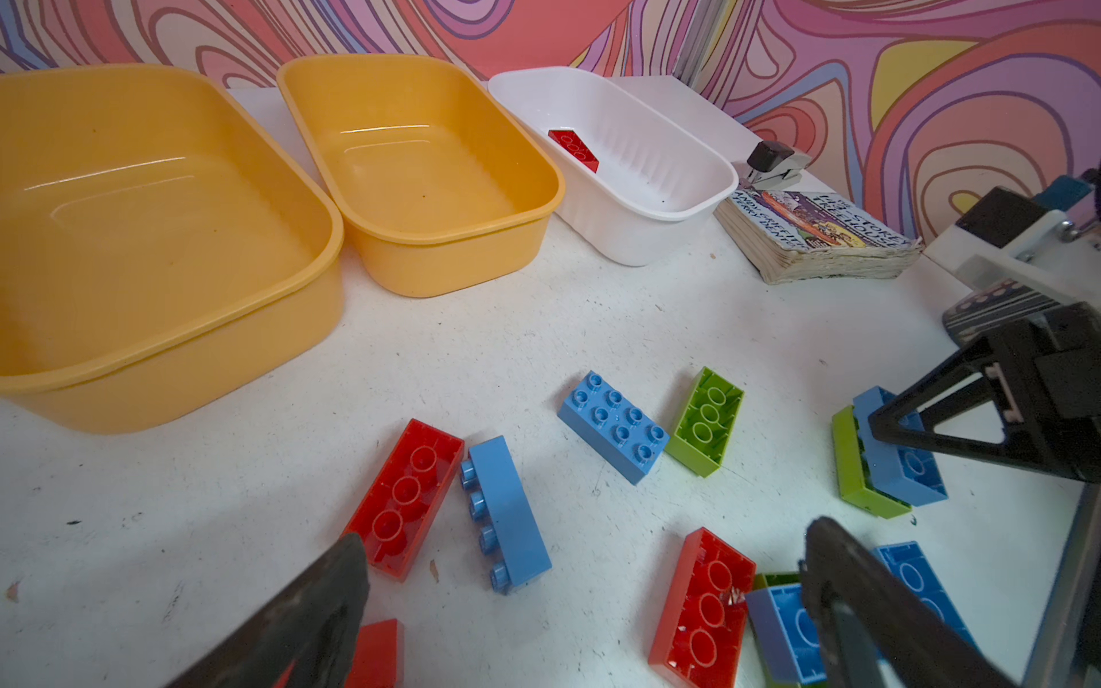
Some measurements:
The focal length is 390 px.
Operator: Sorting objects by depth in ascending order, with depth measured from the camera, which comes first, the studs-up blue brick @ (602, 417) or the book @ (800, 235)?
Robot: the studs-up blue brick
Operator: Which way does the studs-up blue brick @ (602, 417) slide in the picture if it's pulled toward the book @ (800, 235), left or right?
Robot: right
Operator: If the studs-up blue brick @ (602, 417) rolls and bumps the book @ (800, 235), does the book @ (800, 235) get pushed right or left as the camera sees it?
Robot: right
Operator: Which of the book @ (800, 235) or the studs-up blue brick @ (602, 417) leaves more empty space between itself and the top of the image?
Robot: the studs-up blue brick
